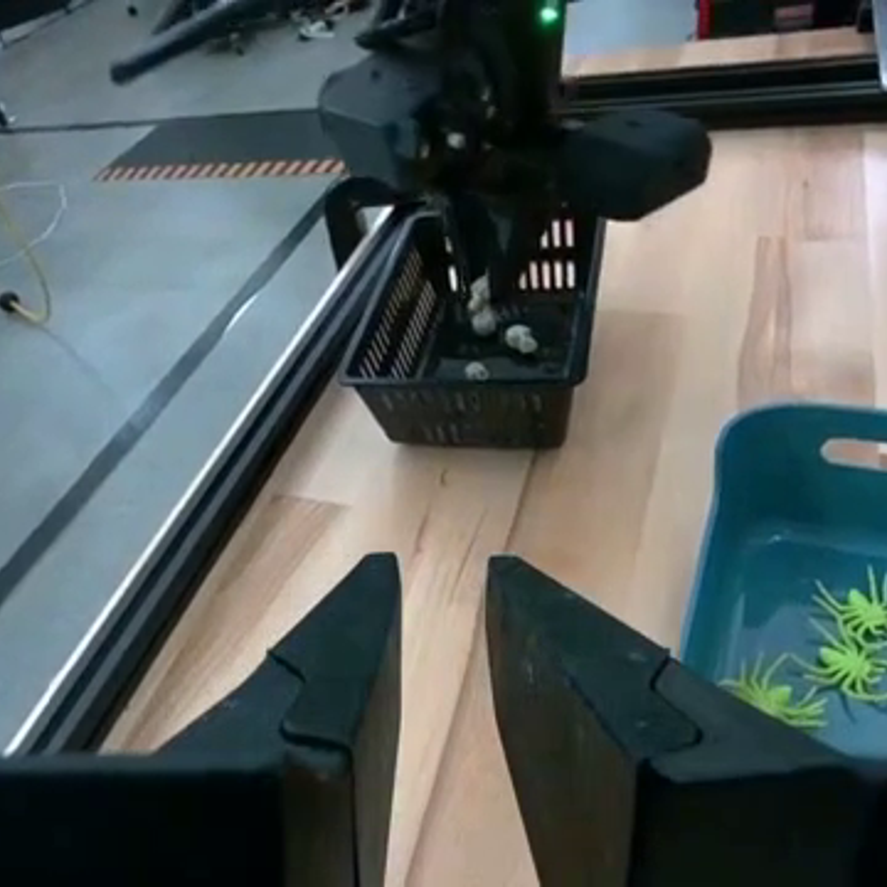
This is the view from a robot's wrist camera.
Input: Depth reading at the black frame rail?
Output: 38.1 centimetres
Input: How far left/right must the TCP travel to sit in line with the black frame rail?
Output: 8.3 centimetres left
